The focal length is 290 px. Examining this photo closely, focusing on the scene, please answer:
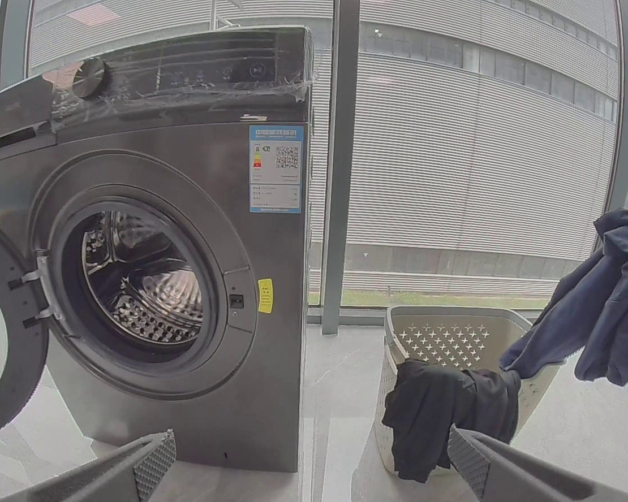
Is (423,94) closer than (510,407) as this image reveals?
No

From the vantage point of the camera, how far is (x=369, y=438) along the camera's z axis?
0.680 m

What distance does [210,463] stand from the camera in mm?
553

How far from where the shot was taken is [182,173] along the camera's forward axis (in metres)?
0.365

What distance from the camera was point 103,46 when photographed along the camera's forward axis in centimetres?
92.8

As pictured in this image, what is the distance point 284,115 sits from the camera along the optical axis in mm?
343

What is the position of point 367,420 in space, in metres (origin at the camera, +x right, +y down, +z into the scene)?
(0.156, 0.478, 0.740)

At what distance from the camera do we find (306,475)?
56.7 centimetres

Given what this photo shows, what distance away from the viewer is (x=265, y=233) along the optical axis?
38.8 cm

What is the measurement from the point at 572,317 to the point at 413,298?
3.028 feet

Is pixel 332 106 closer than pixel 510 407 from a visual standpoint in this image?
No

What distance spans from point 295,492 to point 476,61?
1.553 meters

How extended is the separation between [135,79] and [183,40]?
0.079 m

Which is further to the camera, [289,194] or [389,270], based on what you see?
[389,270]

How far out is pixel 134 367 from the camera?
1.542 ft

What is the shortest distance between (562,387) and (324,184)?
1192 millimetres

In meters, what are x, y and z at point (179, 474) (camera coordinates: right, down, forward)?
(-0.320, 0.522, 0.533)

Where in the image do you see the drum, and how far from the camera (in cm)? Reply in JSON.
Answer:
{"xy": [141, 280], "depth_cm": 73.6}
